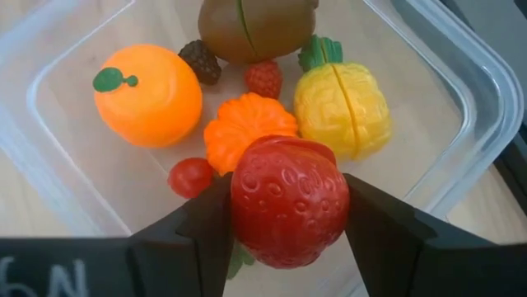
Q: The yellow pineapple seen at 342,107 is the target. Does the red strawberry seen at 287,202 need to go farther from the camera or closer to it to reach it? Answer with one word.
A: Farther.
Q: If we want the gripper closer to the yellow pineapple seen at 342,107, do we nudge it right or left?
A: Right.
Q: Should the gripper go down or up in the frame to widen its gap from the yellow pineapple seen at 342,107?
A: Down.
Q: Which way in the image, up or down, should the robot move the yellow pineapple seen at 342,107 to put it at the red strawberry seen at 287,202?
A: Down.
